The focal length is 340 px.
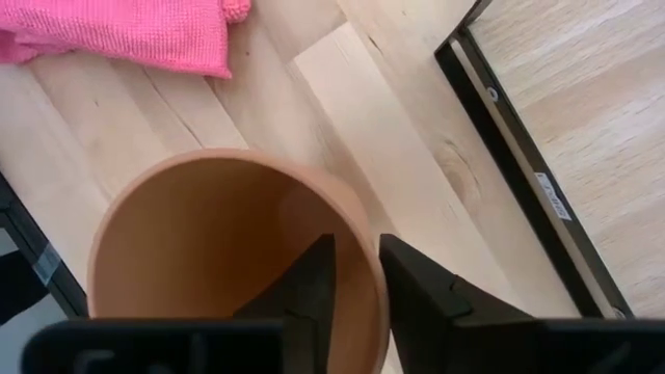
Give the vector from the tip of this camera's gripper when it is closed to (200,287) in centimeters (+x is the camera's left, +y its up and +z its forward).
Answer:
(5.8, -1.8, 1.4)

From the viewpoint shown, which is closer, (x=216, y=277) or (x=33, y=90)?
(x=216, y=277)

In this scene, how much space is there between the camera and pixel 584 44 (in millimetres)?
148

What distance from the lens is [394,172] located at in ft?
0.654

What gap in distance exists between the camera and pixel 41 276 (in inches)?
8.59

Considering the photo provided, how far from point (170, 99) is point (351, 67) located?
11.2 centimetres

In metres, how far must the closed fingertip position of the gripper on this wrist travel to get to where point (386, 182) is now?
0.096

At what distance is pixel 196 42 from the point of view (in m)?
0.170

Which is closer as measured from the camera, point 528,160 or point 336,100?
point 528,160

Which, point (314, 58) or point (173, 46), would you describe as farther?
point (314, 58)

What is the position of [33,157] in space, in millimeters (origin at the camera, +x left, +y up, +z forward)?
(190, 21, 213)

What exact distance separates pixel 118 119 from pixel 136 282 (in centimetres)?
15.1

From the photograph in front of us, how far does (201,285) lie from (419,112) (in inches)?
5.79

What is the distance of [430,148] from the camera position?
0.197 metres

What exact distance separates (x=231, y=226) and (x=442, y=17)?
0.164 meters

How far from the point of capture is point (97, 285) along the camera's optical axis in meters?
0.086

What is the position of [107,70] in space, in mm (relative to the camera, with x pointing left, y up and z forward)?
(138, 74, 206)

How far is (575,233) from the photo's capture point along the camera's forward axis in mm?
159

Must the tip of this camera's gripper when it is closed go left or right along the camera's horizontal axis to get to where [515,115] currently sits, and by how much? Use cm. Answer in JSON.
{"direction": "right", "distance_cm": 7.5}

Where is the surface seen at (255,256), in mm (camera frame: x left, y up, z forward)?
(35, -31, 157)

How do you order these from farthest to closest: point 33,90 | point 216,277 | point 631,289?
point 33,90, point 631,289, point 216,277

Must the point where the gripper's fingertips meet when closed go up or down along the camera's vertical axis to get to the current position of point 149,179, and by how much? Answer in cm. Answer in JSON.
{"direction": "up", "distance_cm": 2.1}

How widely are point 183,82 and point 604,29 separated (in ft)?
0.717

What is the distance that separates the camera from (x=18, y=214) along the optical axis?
0.216 metres

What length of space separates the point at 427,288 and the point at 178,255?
85 mm

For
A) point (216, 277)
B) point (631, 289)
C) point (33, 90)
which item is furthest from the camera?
point (33, 90)

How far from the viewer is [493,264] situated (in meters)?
0.200
